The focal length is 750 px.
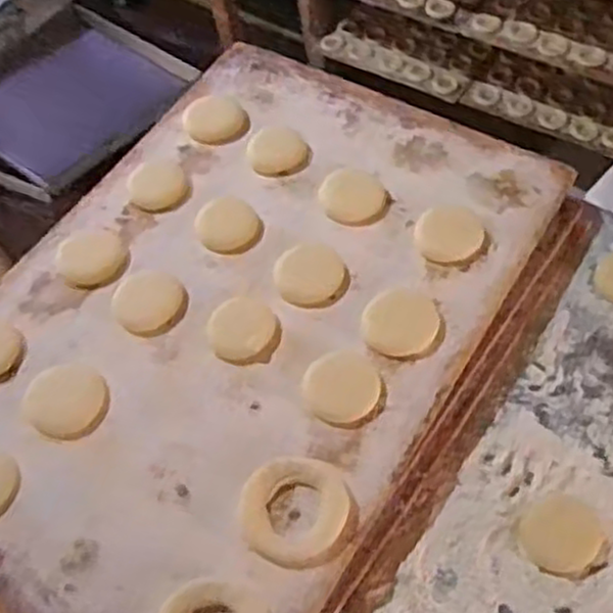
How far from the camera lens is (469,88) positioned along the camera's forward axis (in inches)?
73.99

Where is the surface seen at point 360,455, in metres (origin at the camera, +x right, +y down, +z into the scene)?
(0.045, 0.122, 0.608)

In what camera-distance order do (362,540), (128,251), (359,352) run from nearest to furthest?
1. (362,540)
2. (359,352)
3. (128,251)

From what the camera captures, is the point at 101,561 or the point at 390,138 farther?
the point at 390,138

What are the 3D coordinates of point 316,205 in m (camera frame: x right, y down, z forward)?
(0.012, -0.098, 0.753)

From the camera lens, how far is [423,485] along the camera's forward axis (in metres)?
0.625

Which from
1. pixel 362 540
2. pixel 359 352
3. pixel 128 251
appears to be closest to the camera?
pixel 362 540

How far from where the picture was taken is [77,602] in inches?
22.72

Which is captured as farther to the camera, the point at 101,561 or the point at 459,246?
the point at 459,246

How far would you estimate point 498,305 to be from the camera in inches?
26.33

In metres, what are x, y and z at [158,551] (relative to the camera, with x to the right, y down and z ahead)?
(-0.111, 0.189, 0.588)

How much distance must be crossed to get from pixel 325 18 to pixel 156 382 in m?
1.585

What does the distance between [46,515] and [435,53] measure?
1636mm

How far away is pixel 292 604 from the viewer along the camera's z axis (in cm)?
54.8

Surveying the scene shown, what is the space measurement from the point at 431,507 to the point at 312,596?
0.130 meters

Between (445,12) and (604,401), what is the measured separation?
137.3cm

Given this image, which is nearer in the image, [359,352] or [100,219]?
[359,352]

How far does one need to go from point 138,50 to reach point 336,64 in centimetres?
51.9

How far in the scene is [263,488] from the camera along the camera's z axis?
1.952ft

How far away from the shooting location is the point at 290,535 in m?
0.574

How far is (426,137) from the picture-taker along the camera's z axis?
0.783 metres

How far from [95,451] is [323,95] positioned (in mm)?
438

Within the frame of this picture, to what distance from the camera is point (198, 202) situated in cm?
77.6
